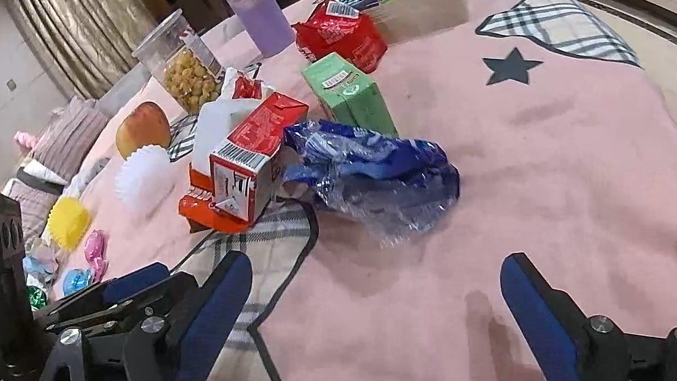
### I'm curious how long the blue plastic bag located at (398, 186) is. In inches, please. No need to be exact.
4

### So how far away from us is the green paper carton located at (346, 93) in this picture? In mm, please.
203

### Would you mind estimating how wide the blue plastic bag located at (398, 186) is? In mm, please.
42

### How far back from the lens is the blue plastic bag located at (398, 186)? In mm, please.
151

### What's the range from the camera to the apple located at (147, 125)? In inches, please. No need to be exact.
15

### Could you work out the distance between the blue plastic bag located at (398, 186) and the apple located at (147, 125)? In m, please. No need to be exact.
0.41

